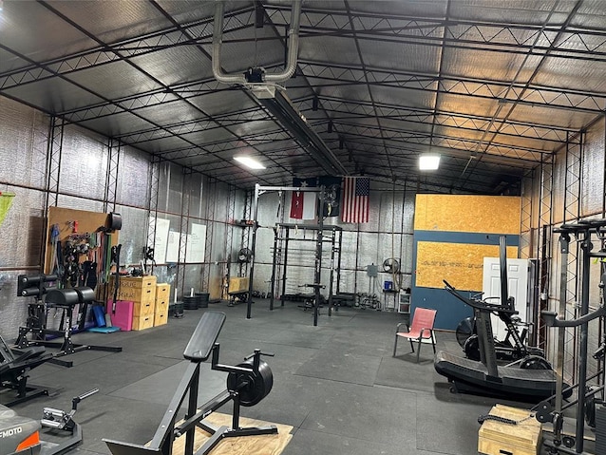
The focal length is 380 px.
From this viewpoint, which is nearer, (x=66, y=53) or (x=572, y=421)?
(x=572, y=421)

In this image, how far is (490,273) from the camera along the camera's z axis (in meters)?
8.88

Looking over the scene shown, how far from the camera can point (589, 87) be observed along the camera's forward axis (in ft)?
17.1

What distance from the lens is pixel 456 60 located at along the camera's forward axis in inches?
216

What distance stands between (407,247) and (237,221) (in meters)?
6.84

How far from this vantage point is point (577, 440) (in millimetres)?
3519

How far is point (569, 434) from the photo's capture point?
4028 mm

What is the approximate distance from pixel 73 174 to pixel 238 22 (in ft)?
16.1

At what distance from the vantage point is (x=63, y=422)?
3560 millimetres

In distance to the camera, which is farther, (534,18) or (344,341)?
(344,341)

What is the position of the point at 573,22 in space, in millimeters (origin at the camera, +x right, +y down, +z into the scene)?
(2938, -2230, 4151)

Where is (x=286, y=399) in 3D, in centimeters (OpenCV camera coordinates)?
(-21, 213, 472)

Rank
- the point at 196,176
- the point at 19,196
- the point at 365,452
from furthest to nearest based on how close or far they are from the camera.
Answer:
the point at 196,176 → the point at 19,196 → the point at 365,452

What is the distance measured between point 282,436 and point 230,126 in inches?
292

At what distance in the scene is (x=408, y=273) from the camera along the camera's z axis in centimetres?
1409

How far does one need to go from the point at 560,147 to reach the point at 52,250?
32.6 feet

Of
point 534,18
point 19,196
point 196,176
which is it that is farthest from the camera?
point 196,176

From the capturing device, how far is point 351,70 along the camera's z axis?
266 inches

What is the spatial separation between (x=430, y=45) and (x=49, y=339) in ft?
26.7

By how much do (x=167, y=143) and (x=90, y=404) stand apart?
7.20 m

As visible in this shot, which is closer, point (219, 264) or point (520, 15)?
point (520, 15)

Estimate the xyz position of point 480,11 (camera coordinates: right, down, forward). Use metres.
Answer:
(2.03, -2.47, 4.38)

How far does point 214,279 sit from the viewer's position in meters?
14.1
